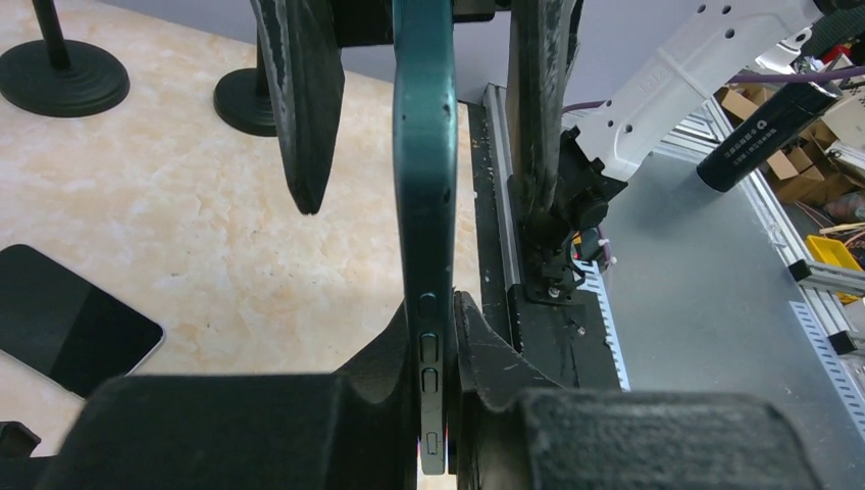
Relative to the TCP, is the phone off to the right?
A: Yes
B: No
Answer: B
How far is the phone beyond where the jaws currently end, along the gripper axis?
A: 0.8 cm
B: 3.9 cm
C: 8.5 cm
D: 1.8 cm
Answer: C
